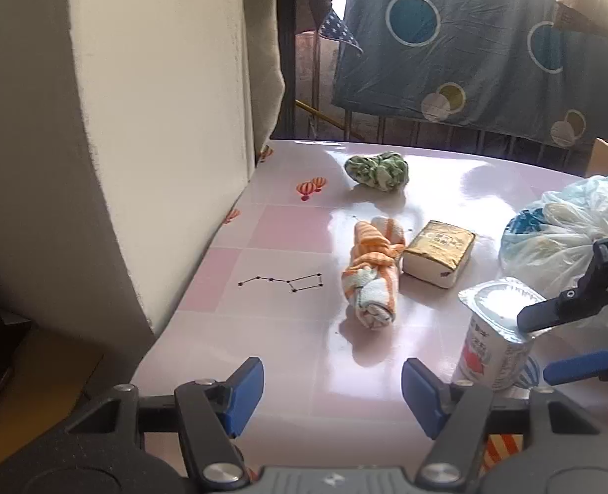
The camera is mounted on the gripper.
Find the depth of pixel 143,178. Measure in centimetres. Just the number.
Answer:
28.5
Does the gap between the lens and pixel 288,321 exceed 20 cm? Reply YES or NO.
Answer:
YES
Camera-wise, pixel 218,3 or pixel 198,437, which is closer?
Answer:
pixel 198,437
Need the farther of pixel 274,202 and pixel 114,265 from the camera.
Answer:
pixel 274,202
